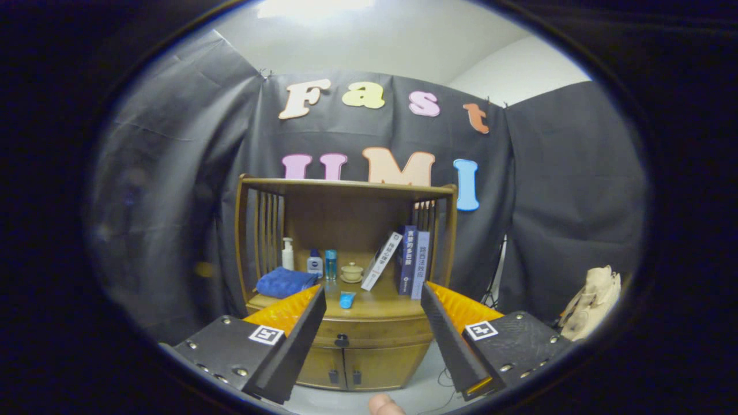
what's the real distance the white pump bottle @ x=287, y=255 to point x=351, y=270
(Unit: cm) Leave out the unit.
24.2
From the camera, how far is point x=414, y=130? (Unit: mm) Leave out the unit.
905
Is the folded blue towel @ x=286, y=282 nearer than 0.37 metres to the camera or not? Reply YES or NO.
NO
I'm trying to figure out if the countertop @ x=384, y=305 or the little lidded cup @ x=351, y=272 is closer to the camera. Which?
countertop
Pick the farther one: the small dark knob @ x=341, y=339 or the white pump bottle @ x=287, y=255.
white pump bottle
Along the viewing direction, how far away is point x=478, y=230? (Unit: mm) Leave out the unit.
904
